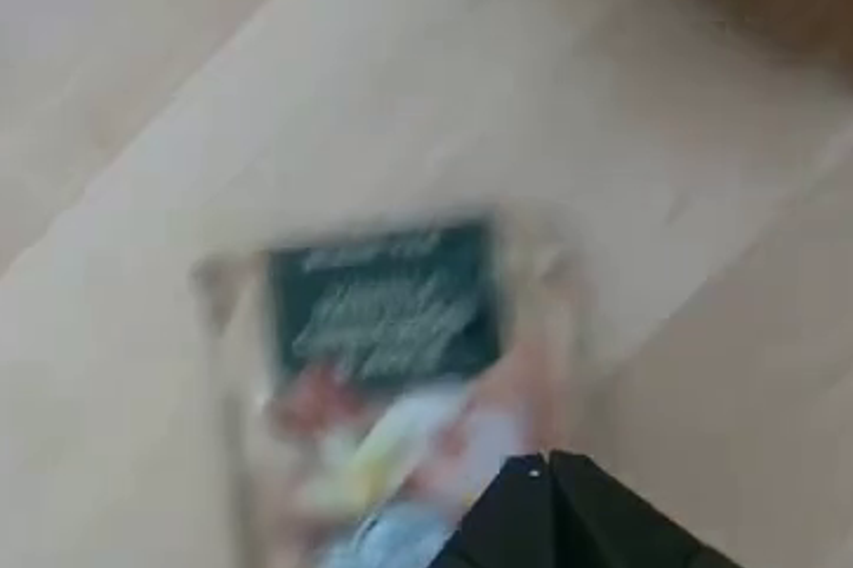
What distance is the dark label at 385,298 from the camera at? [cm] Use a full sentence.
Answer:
From the lens, the dark label at 385,298 is about 13.5 centimetres away.
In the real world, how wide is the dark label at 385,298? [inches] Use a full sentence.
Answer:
From the image, the width of the dark label at 385,298 is estimated at 1.1 inches.
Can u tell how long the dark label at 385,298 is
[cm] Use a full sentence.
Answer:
The physical length of the dark label at 385,298 comes to roughly 4.0 centimetres.
